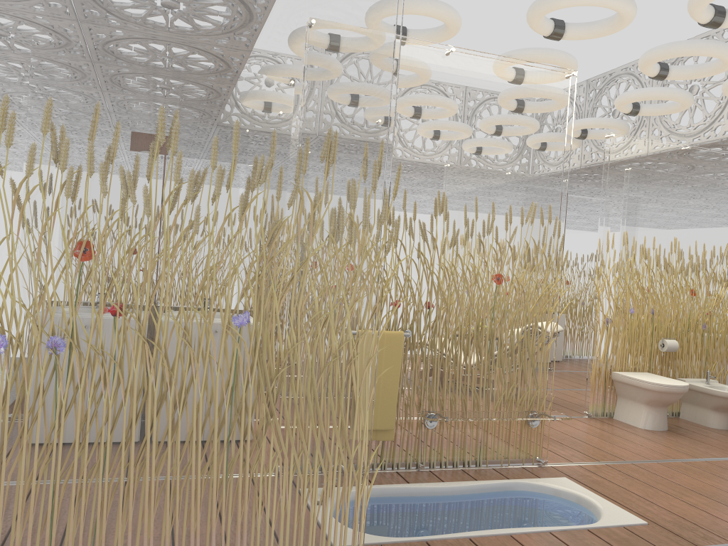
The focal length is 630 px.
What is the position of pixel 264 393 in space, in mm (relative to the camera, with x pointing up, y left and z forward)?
(-437, 362, 2286)

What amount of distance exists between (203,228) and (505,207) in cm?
231

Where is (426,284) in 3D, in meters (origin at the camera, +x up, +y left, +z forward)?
(-0.07, -0.38, 3.83)

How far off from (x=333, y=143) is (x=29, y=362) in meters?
1.27

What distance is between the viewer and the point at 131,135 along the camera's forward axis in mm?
2118

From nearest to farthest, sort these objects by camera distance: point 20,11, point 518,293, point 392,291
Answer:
point 20,11 < point 392,291 < point 518,293

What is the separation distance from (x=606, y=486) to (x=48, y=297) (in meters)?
3.31

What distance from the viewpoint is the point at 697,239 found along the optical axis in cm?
607

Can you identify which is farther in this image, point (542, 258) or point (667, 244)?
point (667, 244)

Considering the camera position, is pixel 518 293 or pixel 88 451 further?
pixel 518 293

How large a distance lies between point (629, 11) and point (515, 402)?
264 centimetres

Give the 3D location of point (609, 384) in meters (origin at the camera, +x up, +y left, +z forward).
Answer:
(-1.02, -2.26, 5.80)

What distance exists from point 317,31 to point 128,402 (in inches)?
58.0

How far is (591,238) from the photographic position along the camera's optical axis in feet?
33.3

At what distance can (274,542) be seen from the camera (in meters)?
2.32

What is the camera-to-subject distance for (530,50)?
5116 millimetres

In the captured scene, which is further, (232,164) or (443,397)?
(443,397)

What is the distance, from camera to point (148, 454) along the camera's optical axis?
7.11 feet

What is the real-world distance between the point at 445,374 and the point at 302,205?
195 cm

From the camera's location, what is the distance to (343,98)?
7.69ft

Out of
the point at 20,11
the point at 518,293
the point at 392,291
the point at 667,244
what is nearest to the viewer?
the point at 20,11

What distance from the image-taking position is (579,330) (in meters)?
10.1

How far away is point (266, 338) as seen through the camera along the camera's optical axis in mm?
2283
